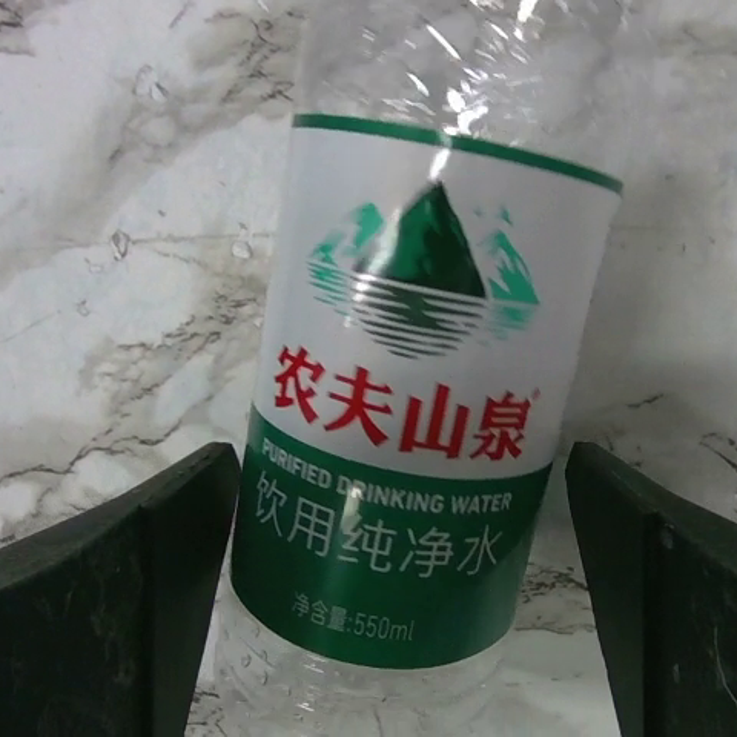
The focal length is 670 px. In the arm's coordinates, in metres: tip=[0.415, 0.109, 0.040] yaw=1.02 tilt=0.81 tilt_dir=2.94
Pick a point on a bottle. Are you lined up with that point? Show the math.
Bottle: pixel (453, 192)
Going straight down, the gripper lands at: (397, 454)
Offset right in the picture: about 0.022 m
Offset up in the picture: about 0.051 m
Picture right, in the arm's axes = (cos(yaw), sin(yaw)) = (cos(1.02), sin(1.02)) = (0.523, 0.852)
Picture up, in the arm's axes = (-sin(yaw), cos(yaw)) = (-0.852, 0.523)
Move = offset right * picture right + offset up * picture up = 0.022 * (0.523, 0.852) + 0.051 * (-0.852, 0.523) = (-0.032, 0.045) m
Target = tip + move = (0.415, 0.109) + (-0.032, 0.045) = (0.383, 0.154) m
Distance to move = sqrt((-0.032)^2 + 0.045^2) = 0.055 m
Lined up (within 0.02 m)? 0.055 >= 0.02, so no
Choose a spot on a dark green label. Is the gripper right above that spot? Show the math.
Dark green label: pixel (381, 553)
Going straight down, the gripper lands at: (397, 454)
Offset right in the picture: about 0.009 m, ignoring height (the point only appears left of the landing spot because of the viewpoint)
Offset up in the picture: about -0.010 m
Picture right, in the arm's axes = (cos(yaw), sin(yaw)) = (cos(1.02), sin(1.02)) = (0.523, 0.852)
Picture up, in the arm's axes = (-sin(yaw), cos(yaw)) = (-0.852, 0.523)
Move = offset right * picture right + offset up * picture up = 0.009 * (0.523, 0.852) + (-0.010) * (-0.852, 0.523) = (0.013, 0.002) m
Target = tip + move = (0.415, 0.109) + (0.013, 0.002) = (0.428, 0.111) m
Distance to move = sqrt(0.013^2 + 0.002^2) = 0.013 m
Lined up (within 0.02 m)? 0.013 < 0.02, so yes
